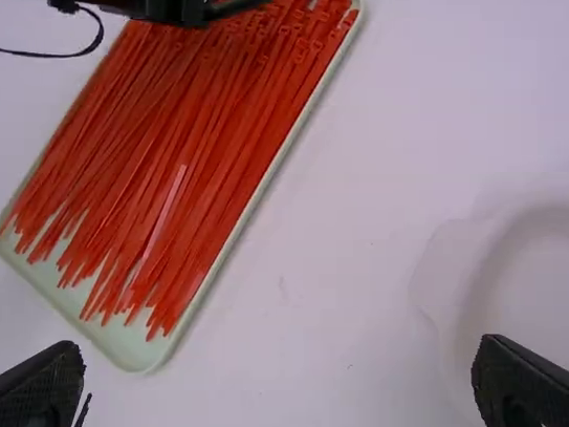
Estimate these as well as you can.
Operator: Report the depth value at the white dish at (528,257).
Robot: 25.4 centimetres.
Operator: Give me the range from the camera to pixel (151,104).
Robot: 40.0 centimetres.
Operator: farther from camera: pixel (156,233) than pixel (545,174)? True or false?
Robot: True.
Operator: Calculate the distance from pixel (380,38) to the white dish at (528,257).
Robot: 20.9 centimetres.
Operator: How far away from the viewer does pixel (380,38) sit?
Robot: 34.5 centimetres.
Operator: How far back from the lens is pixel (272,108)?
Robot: 34.6 centimetres.
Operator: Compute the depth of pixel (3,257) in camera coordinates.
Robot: 41.2 centimetres.
